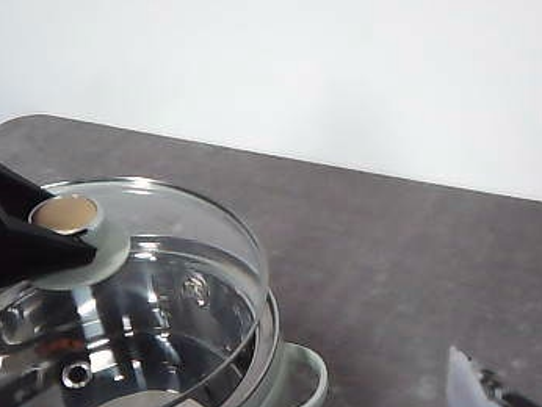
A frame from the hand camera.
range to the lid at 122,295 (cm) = 54.3
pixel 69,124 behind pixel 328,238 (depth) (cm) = 29.8
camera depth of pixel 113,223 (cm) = 46.3
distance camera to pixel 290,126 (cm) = 91.0
